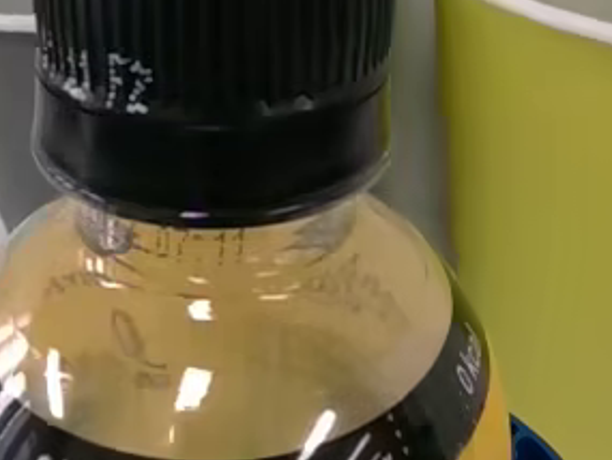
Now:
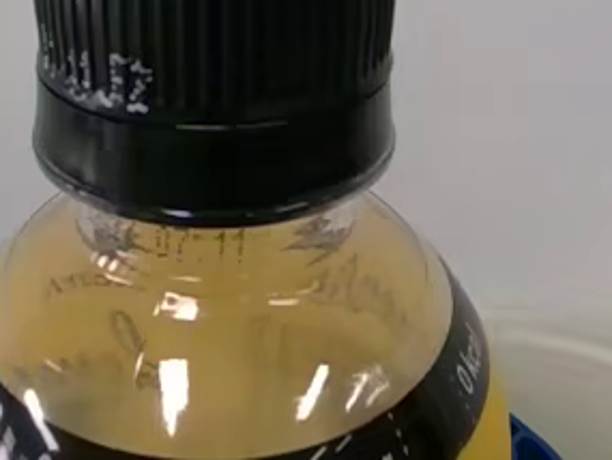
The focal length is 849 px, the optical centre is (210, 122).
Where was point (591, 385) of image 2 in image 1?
out of view
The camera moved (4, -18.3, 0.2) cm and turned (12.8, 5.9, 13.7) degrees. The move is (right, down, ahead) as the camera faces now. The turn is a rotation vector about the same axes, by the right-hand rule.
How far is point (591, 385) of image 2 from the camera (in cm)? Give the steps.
Match in image 1: out of view, so can't triangulate
Depth ≈ 34.5 cm
